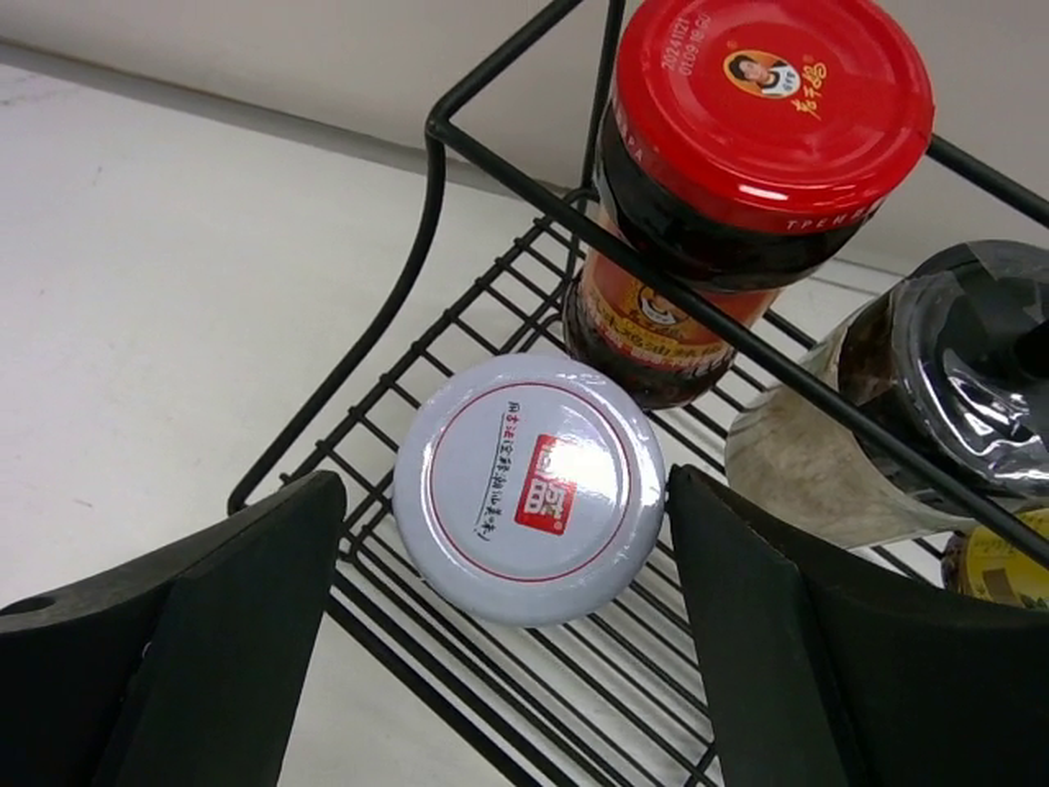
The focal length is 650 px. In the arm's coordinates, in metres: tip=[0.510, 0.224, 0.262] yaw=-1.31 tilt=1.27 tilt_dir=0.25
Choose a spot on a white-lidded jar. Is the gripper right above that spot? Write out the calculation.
White-lidded jar: pixel (530, 476)
Going straight down, the gripper lands at: (505, 481)
Error right in the picture ~ 0.005 m
Error up in the picture ~ 0.000 m
Picture right, in the arm's axes = (cos(yaw), sin(yaw)) = (cos(-1.31), sin(-1.31)) = (0.258, -0.966)
Picture up, in the arm's axes = (-sin(yaw), cos(yaw)) = (0.966, 0.258)
Move = error right * picture right + error up * picture up = 0.005 * (0.258, -0.966) + 0.000 * (0.966, 0.258) = (0.001, -0.005) m
Goal = tip + move = (0.510, 0.224) + (0.001, -0.005) = (0.511, 0.219) m
Length of the move = sqrt(0.001**2 + (-0.005)**2) = 0.005 m
Lined up (within 0.02 m)? 0.005 < 0.02, so yes
